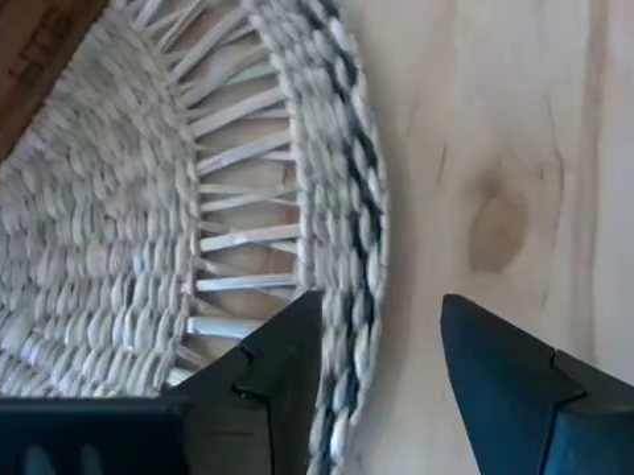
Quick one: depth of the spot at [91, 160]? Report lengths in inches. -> 6.5
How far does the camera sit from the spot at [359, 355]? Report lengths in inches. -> 5.2
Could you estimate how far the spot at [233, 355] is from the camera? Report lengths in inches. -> 2.8
